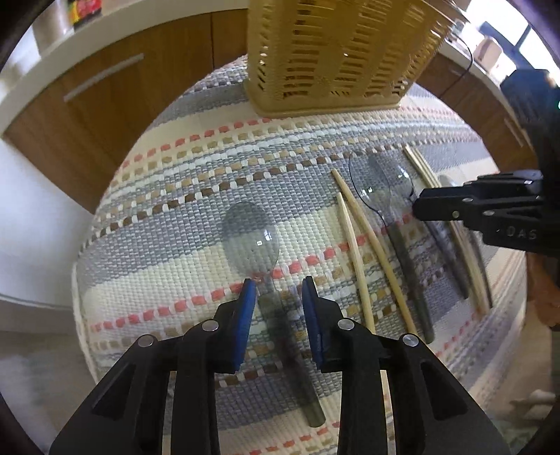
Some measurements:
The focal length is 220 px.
Next, the distance between point column 230, row 119 and the shared striped mat at column 175, row 252. (Unit: centimetres)
Answer:
12.0 centimetres
What's the depth to point column 349, row 313? (Unit: centimetres)
Answer:
13.0 centimetres
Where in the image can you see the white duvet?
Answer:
no white duvet in view
How far is point column 254, row 171 from where the picture was taken? (Unit: centimetres)
Answer:
15.2 centimetres
